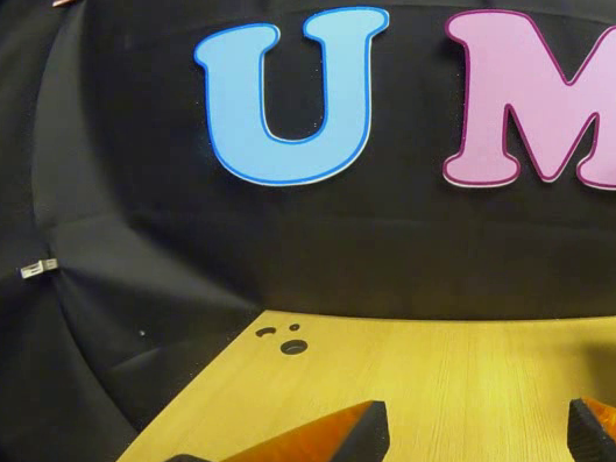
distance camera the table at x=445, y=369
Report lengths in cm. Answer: 52.3 cm.
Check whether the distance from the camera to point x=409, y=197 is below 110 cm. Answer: yes
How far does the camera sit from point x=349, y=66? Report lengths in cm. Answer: The camera is 49.7 cm from point x=349, y=66.
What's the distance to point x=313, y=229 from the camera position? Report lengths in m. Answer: 0.625 m or so.
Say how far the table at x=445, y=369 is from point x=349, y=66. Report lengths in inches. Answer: They're about 21.4 in apart.
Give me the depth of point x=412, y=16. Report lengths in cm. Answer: 44.0 cm.
